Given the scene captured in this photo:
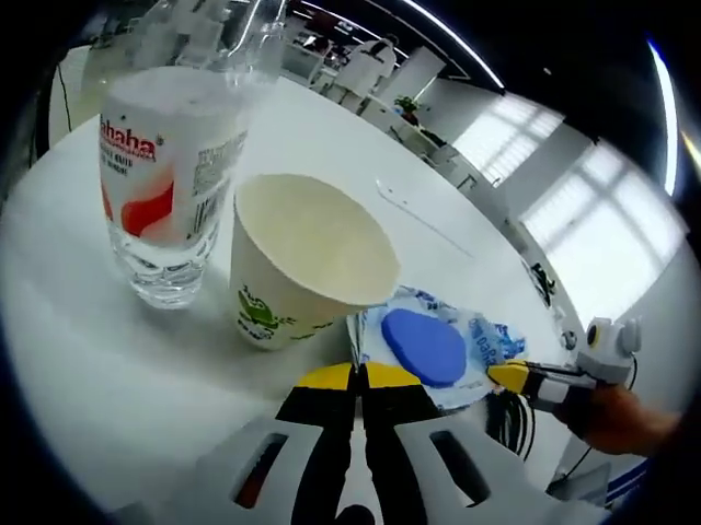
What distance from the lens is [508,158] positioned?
284.9 centimetres

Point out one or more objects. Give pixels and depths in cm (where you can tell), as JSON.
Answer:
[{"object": "wipes packet", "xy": [427, 348], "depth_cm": 17.2}, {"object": "matt paper cup", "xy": [301, 263]}]

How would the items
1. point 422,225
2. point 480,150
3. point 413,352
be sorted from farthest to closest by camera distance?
point 480,150, point 422,225, point 413,352

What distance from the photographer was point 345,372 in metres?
0.098

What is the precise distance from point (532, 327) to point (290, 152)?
0.759 meters

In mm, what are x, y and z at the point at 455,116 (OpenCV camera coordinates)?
(2253, -3347, 4263)

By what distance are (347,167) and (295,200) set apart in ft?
0.956

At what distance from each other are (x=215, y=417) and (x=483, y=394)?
0.722 feet

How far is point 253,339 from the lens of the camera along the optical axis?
0.112 meters

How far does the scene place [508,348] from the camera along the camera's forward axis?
282 mm

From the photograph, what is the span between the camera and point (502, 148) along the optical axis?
3014 mm

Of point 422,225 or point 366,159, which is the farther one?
point 366,159

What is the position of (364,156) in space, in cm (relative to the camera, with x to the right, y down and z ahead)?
(1.4, -21.9, 45.3)

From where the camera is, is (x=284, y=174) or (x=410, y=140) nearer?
(x=284, y=174)

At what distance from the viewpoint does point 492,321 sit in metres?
0.350

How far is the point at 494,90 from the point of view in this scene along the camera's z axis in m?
3.367

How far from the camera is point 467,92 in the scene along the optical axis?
4124 millimetres

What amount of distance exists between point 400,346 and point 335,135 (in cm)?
44.4
